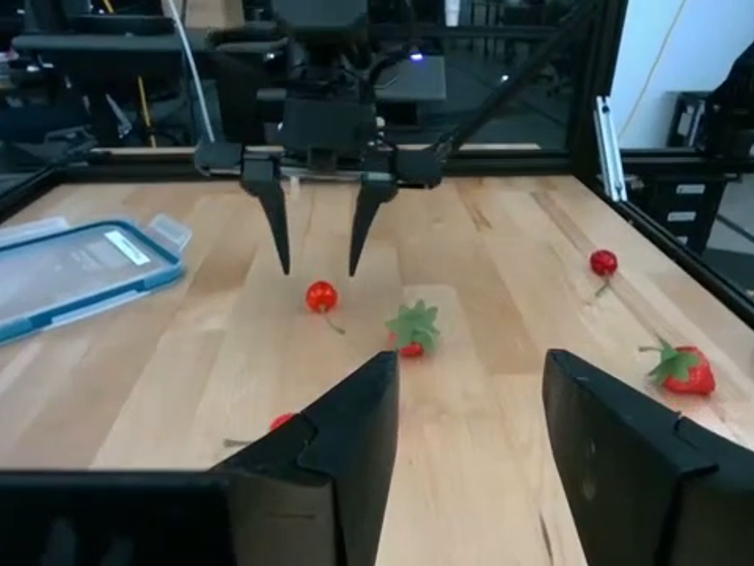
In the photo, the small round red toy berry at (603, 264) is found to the right of the gripper.
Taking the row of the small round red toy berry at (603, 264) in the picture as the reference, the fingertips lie below it.
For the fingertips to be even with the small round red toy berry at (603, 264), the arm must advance 36.5cm.
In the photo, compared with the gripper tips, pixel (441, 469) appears lower.
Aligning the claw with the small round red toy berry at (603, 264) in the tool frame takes 15.8cm right and 8.8cm down.
